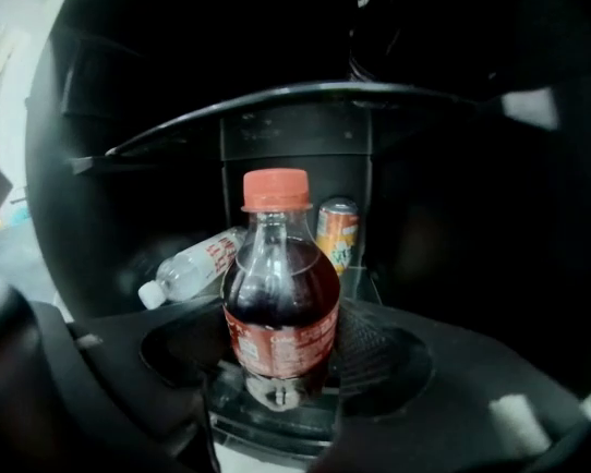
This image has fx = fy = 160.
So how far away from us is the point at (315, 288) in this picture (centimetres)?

Roughly 7.1 centimetres

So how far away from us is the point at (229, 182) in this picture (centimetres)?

Roughly 32.2 centimetres

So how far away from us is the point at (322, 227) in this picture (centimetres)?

Roughly 26.3 centimetres

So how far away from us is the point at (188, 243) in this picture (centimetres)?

Roughly 24.5 centimetres

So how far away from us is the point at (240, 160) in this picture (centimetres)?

Roughly 29.9 centimetres

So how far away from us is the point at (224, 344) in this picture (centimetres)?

Roughly 8.2 centimetres

